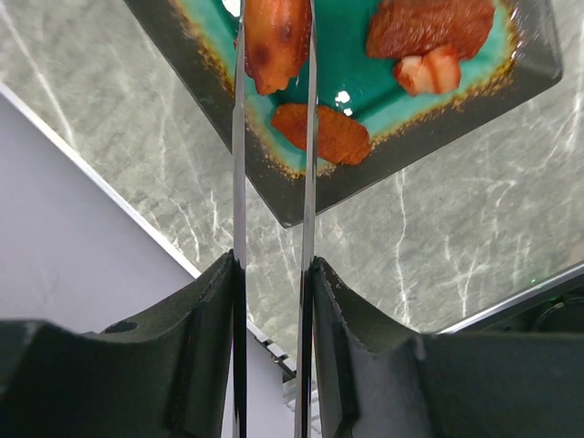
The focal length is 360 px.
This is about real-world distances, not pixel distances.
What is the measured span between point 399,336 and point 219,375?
0.205ft

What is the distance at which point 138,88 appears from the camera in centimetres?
24.0

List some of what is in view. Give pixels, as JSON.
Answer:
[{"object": "teal square tray", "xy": [298, 195]}]

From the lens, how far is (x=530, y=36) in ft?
0.709

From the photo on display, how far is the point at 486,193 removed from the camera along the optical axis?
29.1 centimetres

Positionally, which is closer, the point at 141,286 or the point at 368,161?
the point at 368,161

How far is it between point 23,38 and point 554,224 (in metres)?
0.425

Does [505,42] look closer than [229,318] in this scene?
No

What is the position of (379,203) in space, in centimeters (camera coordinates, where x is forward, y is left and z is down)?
(29.1, -7.2, -1.5)

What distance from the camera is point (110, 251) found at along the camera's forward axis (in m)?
0.273

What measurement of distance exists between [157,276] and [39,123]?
0.143m

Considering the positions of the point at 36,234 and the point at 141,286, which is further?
the point at 141,286

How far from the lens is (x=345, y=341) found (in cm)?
6.9

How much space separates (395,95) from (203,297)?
0.651 feet

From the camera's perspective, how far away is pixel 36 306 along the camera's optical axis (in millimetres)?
203

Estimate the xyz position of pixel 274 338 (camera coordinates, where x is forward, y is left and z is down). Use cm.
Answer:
(36.2, 1.7, 11.9)

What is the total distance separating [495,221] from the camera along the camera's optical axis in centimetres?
30.4

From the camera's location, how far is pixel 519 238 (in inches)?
12.37
